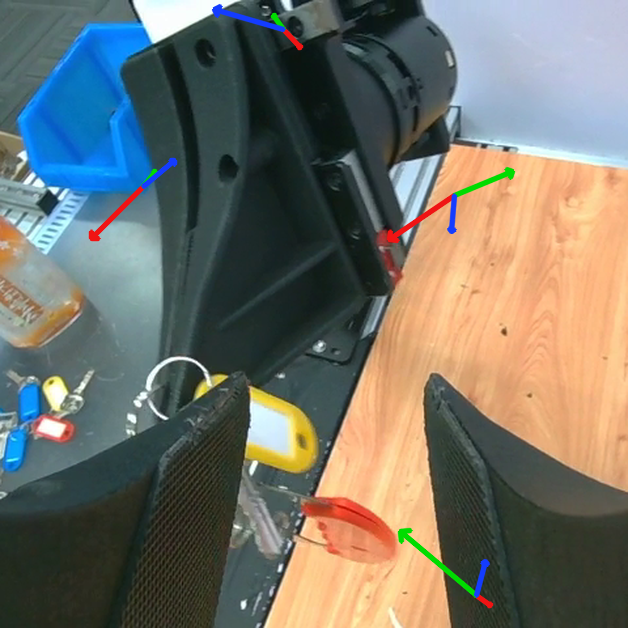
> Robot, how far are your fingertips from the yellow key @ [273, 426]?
3.6 centimetres away.
